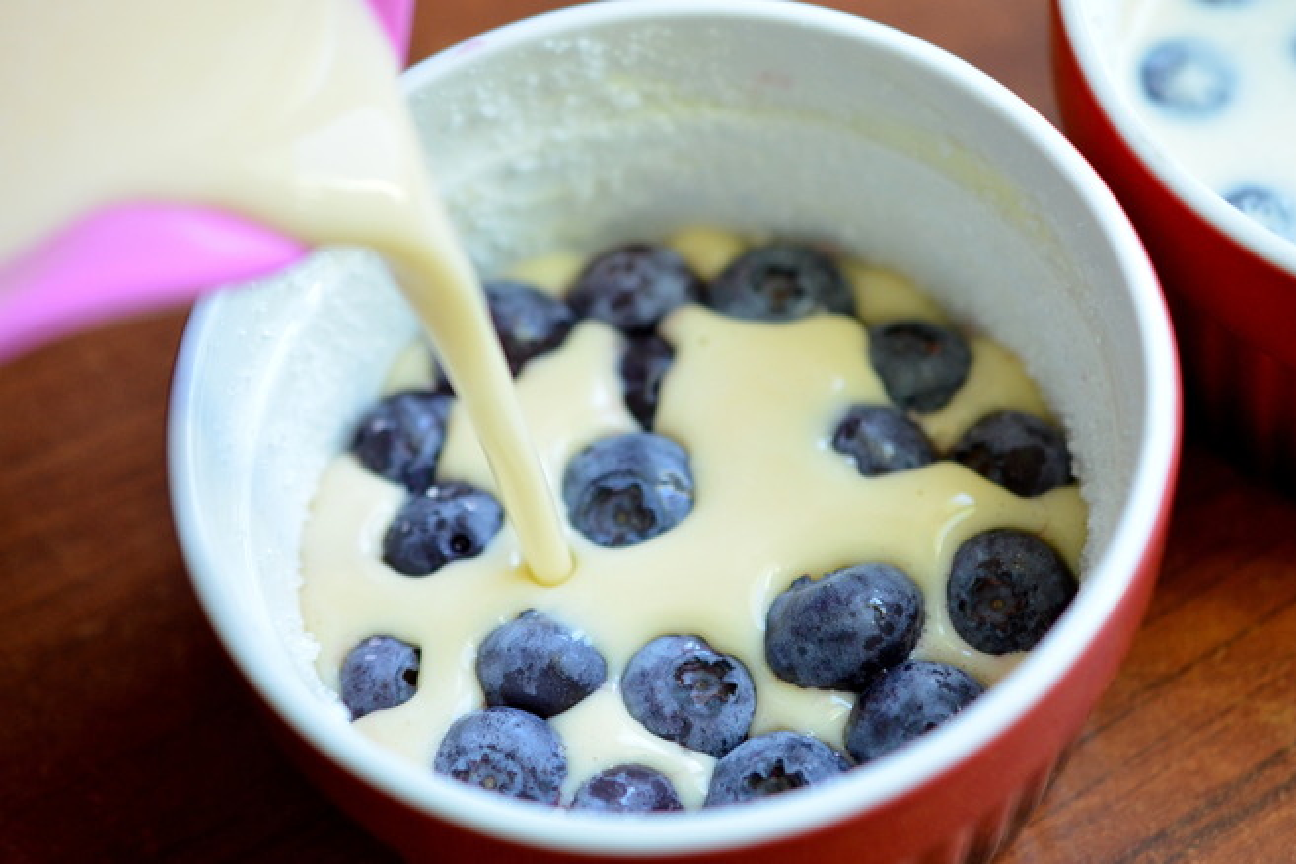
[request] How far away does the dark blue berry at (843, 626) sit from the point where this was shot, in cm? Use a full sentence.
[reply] The dark blue berry at (843, 626) appears at a camera distance of 24.4 centimeters.
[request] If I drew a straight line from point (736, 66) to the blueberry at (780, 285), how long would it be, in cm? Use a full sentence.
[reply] Measured point to point, point (736, 66) and the blueberry at (780, 285) are 2.4 centimeters apart.
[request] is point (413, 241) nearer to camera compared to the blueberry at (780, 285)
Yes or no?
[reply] Yes.
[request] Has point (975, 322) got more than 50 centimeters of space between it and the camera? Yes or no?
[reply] No.
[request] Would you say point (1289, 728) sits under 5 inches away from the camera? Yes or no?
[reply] No.
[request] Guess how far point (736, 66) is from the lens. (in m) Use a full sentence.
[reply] From the lens, point (736, 66) is about 0.273 meters away.
